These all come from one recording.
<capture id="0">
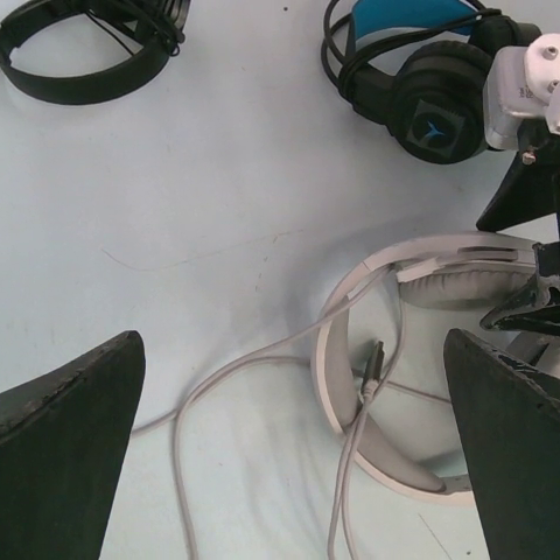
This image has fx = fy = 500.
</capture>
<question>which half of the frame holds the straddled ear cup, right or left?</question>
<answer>right</answer>
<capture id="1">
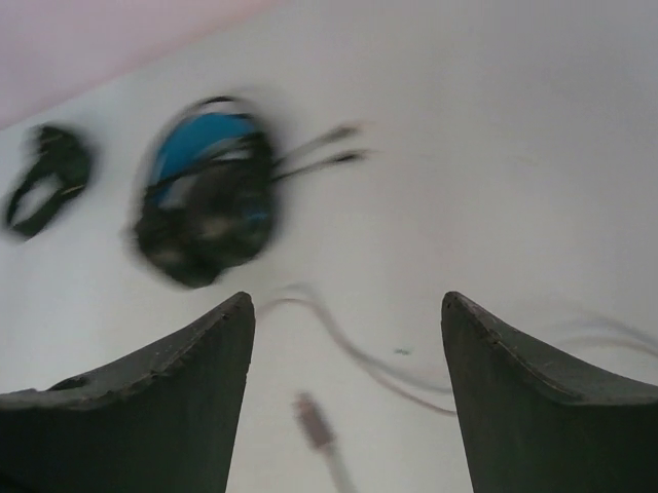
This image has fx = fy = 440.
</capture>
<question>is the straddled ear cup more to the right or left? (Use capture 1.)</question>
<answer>left</answer>
